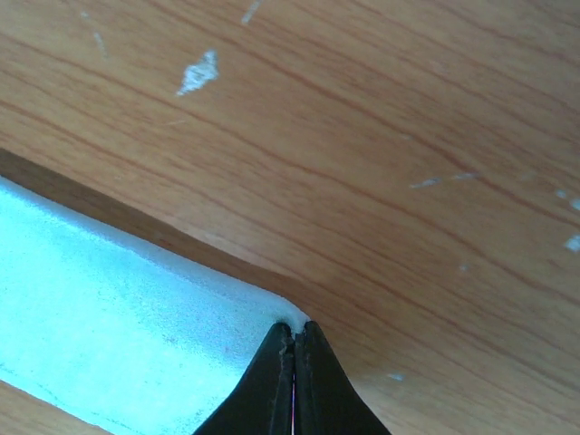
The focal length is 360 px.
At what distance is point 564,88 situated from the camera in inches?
3.08

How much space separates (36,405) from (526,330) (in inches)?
5.83

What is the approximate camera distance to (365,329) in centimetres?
9.5

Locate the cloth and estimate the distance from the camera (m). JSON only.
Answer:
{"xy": [118, 335], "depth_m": 0.103}

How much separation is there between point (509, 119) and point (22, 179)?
0.130 meters

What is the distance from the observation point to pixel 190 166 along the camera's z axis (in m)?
0.093

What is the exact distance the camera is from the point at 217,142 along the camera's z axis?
9.1 cm

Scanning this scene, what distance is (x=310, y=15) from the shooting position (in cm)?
8.3

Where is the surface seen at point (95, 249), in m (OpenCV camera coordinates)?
(-0.055, 0.010, 0.100)

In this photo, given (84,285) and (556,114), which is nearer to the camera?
(556,114)

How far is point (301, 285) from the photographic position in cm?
9.5

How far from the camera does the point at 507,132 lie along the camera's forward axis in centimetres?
8.1

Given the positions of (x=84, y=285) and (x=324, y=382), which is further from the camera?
(x=84, y=285)

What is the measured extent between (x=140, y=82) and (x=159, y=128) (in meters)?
0.012

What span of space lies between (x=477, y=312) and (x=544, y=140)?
0.044 metres

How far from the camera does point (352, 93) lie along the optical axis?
0.278 ft

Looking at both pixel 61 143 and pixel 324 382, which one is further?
pixel 61 143

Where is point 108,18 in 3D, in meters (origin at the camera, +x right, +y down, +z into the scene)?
(-0.046, -0.050, 0.089)
